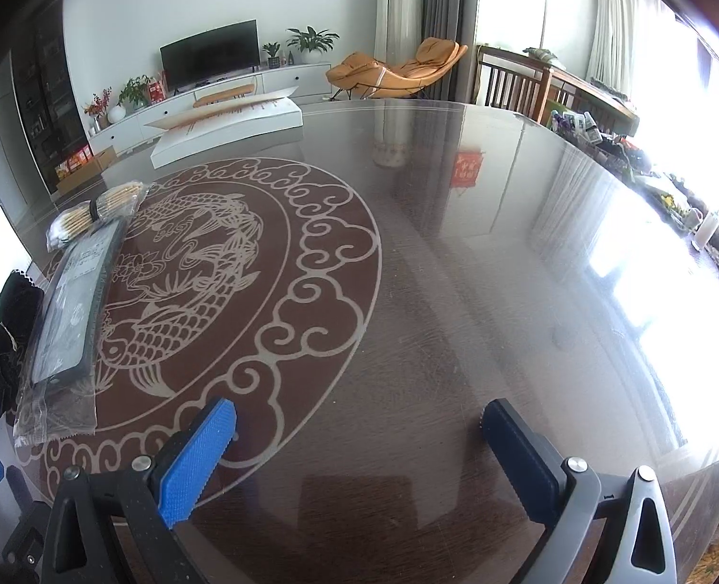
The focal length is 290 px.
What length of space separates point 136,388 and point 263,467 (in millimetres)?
79

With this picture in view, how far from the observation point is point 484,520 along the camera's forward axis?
0.08 meters

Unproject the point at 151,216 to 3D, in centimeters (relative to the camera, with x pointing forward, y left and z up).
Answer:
(20.9, 18.6, 7.2)

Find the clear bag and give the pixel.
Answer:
(74, 318)

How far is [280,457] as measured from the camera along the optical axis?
9.6 cm

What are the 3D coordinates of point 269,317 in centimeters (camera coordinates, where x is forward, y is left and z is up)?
(13.9, 4.4, -1.2)

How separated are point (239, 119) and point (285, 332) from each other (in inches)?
12.53

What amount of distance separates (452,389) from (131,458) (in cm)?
15.0

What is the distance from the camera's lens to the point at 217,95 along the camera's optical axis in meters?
1.77

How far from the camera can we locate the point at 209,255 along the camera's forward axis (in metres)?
0.17

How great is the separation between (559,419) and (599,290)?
0.363 ft

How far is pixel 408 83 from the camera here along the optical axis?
1.51 metres

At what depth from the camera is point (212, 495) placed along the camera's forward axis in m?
0.08

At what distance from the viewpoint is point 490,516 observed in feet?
0.26

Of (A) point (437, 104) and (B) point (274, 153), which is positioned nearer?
(B) point (274, 153)

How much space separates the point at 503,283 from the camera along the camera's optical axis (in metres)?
0.16

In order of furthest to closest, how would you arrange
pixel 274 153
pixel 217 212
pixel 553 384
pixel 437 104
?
pixel 437 104
pixel 274 153
pixel 217 212
pixel 553 384

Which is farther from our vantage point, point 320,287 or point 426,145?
point 426,145
